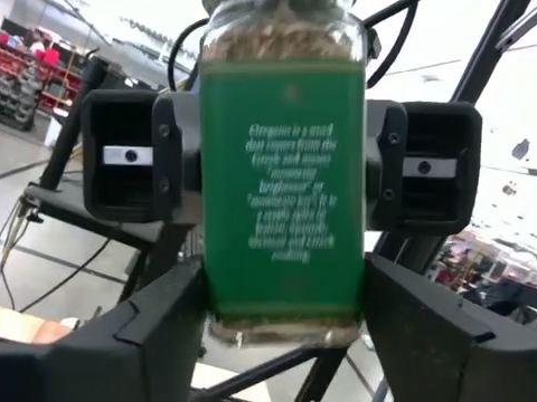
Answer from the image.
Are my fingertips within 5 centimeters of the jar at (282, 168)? yes
